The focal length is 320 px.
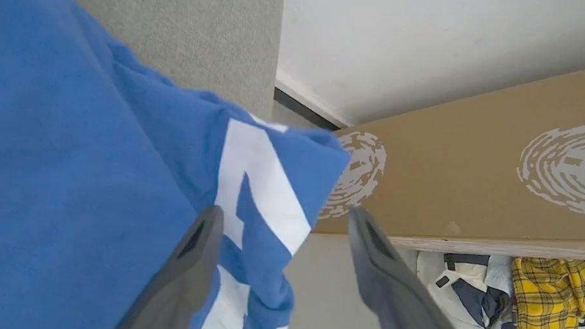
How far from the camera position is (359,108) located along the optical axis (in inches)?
29.10

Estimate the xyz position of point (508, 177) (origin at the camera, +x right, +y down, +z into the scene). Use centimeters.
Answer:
(29.3, 1.8, 43.2)

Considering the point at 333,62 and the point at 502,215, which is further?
the point at 333,62

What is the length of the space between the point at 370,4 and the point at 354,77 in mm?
179

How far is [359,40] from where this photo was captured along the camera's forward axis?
544mm

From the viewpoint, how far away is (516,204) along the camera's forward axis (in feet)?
1.371

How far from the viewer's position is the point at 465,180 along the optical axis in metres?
0.472

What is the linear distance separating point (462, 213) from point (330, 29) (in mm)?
352

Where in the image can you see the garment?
(36, 170)

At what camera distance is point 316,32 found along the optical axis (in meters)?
0.536

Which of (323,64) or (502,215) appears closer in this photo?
(502,215)

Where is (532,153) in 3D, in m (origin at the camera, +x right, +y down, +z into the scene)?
(0.317, -0.015, 0.420)

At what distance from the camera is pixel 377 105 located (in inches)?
28.28

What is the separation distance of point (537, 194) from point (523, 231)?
5.1 centimetres

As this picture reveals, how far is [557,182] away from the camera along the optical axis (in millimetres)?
392

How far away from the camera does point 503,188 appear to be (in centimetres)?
43.3

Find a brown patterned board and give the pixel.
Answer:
[488,137]

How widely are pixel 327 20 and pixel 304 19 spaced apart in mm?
37
